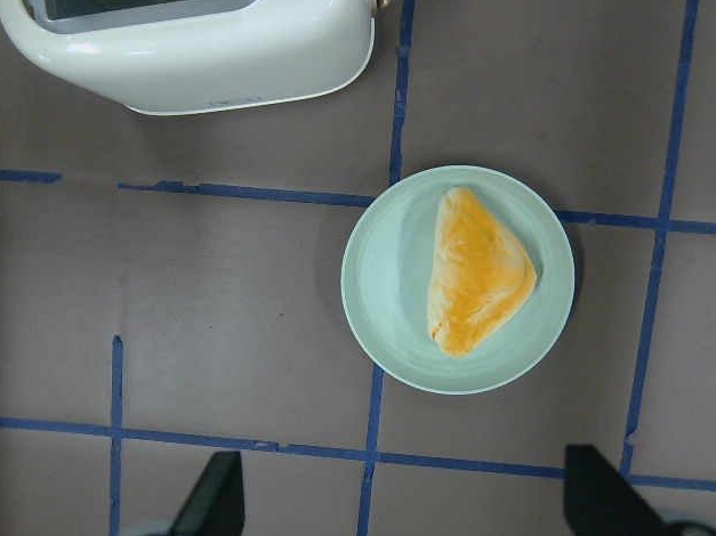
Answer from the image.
<question>How far is point (48, 25) from me, looking through this camera, in cm? No need to be exact. Just the number.</question>
<answer>31</answer>
<question>how far away is point (64, 425) from the camera in this shot
Use cm. No need to be exact. Just the number.</question>
<answer>51</answer>
<question>Range to point (192, 180), in cm? No need to be exact. Just the number.</question>
<answer>48</answer>
<question>i need the depth for point (612, 362)
Use cm. No need to be exact. Just the number.</question>
<answer>48</answer>
<question>Straight-line distance, point (48, 25) to point (64, 425), in cm? No need to be exact. Just the number.</question>
<answer>37</answer>
<question>Say the depth of point (643, 241). Use cm. No need to be exact. Just the number.</question>
<answer>47</answer>
<question>Determine the distance from point (539, 147) to point (643, 241). Use cm. No need to be exact. Just the number.</question>
<answer>12</answer>
<question>distance point (362, 388) and point (612, 362)
Use cm. No need to be exact. Just the number.</question>
<answer>23</answer>
